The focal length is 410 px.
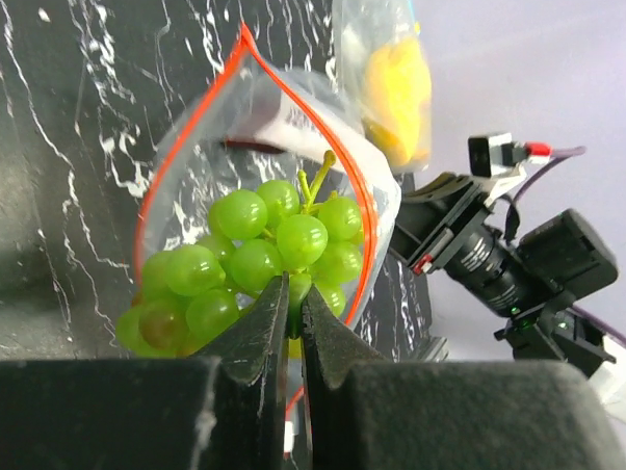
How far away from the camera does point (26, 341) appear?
19.8cm

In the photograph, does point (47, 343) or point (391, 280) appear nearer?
point (47, 343)

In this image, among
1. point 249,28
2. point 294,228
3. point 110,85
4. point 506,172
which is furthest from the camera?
point 506,172

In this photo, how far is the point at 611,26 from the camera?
1.901ft

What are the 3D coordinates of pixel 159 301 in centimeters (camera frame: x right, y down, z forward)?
(-5.6, 2.4, 14.6)

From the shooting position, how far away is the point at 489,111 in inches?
26.43

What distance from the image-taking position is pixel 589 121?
609 millimetres

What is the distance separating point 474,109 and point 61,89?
0.629 m

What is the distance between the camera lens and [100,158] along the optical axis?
23.7 centimetres

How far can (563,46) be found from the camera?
61.0cm

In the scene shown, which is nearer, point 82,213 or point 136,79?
point 82,213

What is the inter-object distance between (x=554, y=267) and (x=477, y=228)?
0.075 metres

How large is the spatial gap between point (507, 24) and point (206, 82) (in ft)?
1.802

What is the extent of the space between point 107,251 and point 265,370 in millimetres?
206

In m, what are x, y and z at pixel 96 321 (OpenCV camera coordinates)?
(-0.125, 0.050, 0.229)

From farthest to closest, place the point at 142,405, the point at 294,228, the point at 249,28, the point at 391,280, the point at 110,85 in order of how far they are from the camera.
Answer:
the point at 391,280 → the point at 249,28 → the point at 110,85 → the point at 294,228 → the point at 142,405

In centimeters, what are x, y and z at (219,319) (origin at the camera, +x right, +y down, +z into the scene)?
(-3.2, 2.9, 13.9)

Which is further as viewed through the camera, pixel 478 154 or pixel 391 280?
pixel 391 280

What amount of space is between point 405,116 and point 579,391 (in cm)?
48.1

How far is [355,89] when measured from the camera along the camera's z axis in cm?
47.5

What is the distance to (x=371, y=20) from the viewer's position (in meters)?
0.477

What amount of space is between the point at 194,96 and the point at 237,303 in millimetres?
207

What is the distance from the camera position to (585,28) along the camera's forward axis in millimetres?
593
